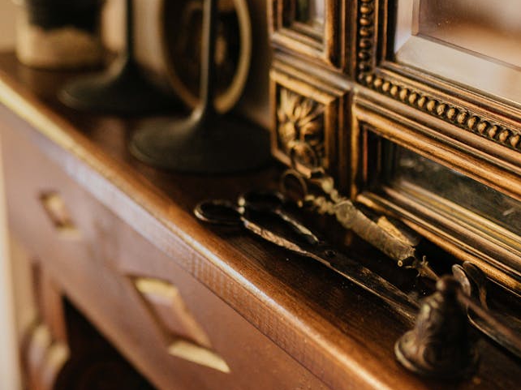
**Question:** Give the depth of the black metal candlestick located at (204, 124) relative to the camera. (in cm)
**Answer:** The depth is 83.4 centimeters.

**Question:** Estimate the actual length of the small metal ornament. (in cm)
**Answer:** Best guess, 4.9 centimeters.

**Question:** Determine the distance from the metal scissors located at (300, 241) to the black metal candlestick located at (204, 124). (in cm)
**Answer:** That's roughly 15.8 centimeters.

